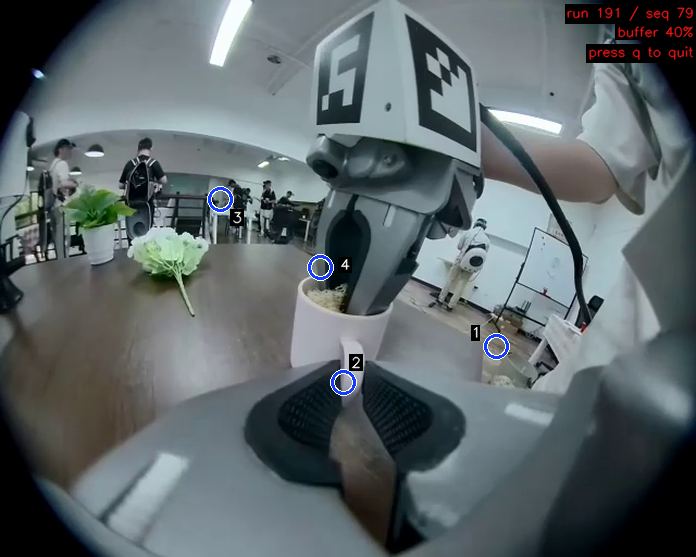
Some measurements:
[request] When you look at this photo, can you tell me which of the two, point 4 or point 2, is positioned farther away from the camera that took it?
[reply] point 4
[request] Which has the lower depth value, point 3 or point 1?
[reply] point 1
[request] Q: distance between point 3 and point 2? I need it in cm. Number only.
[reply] 537
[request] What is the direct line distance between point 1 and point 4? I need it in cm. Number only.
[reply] 266
